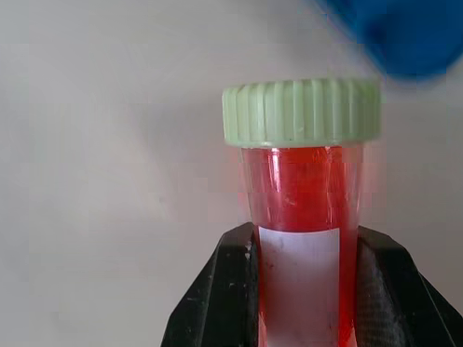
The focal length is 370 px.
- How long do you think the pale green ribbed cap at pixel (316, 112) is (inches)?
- That's around 1.4 in.
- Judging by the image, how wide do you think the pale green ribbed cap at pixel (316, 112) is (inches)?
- About 0.5 in, judging by the image.
